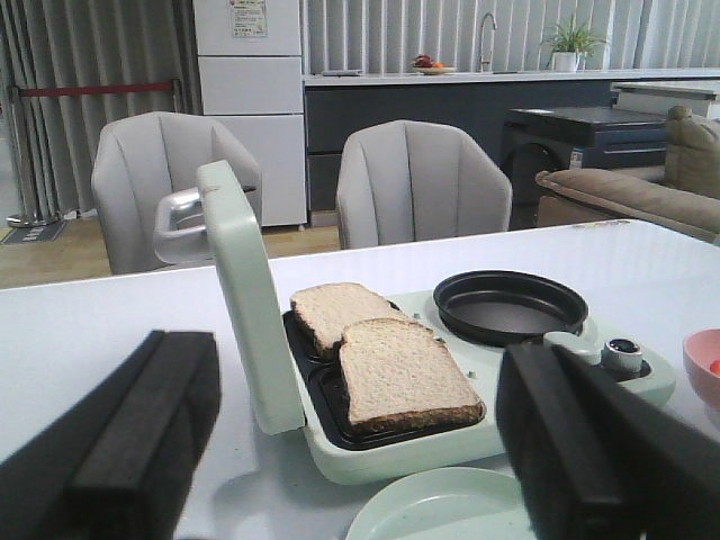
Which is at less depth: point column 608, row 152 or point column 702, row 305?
point column 702, row 305
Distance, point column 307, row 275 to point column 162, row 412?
799 millimeters
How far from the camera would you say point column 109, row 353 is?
660 millimeters
